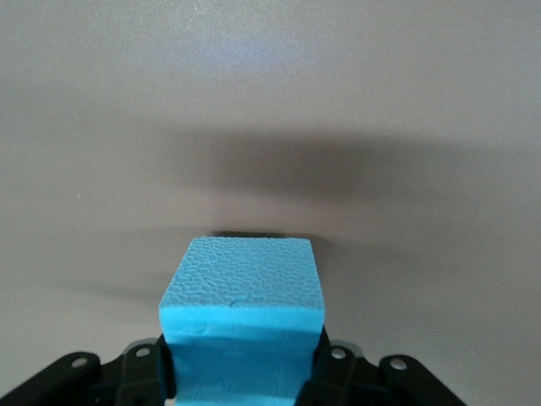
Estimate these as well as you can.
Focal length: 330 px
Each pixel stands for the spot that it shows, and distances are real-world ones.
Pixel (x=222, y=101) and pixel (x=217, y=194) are 49 mm apart.
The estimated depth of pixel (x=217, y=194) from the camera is 180 mm.
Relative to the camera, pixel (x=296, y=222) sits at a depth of 183 mm.
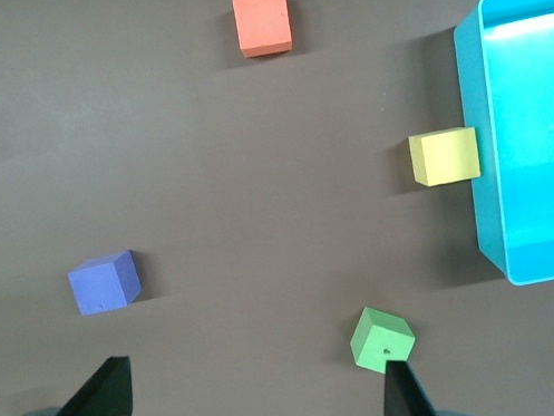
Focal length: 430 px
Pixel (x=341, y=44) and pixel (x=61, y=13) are 353 mm apart.
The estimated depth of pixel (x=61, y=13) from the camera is 547 mm.
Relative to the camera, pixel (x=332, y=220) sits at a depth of 580 mm.
